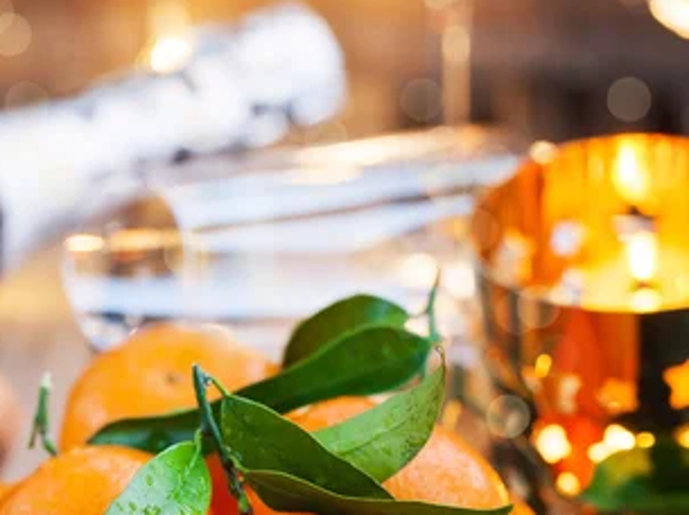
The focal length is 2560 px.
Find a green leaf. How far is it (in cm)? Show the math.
Pixel: (299, 382)
Edge pixels: (96, 441), (430, 342)
Size in pixels = √((430 - 96)² + (441 - 342)²) = 348 px
True size ≈ 8.3 cm
Distance = focal length · true size / size in pixels = 2560 · 8.3 / 348 = 61.1 cm
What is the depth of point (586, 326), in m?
0.683
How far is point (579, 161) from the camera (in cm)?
79.3
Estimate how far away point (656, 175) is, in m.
0.789
